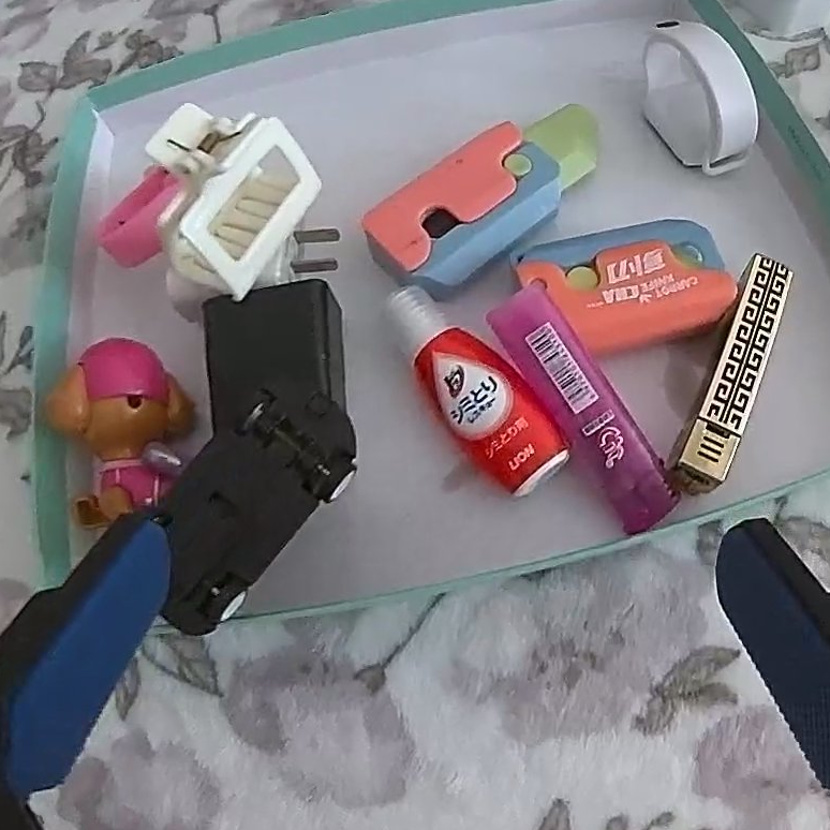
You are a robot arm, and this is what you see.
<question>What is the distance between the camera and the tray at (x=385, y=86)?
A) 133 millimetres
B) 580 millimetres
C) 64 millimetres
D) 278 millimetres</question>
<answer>D</answer>
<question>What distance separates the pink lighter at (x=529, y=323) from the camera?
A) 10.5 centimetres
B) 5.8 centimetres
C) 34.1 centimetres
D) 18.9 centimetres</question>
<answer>D</answer>
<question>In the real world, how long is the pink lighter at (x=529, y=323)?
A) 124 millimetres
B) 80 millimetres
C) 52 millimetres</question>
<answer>B</answer>
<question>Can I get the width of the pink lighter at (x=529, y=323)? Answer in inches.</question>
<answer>0.7 inches</answer>
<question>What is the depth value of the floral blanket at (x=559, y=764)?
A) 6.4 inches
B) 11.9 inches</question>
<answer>A</answer>
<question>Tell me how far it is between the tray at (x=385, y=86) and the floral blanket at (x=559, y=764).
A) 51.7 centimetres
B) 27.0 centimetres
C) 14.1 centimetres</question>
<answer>B</answer>
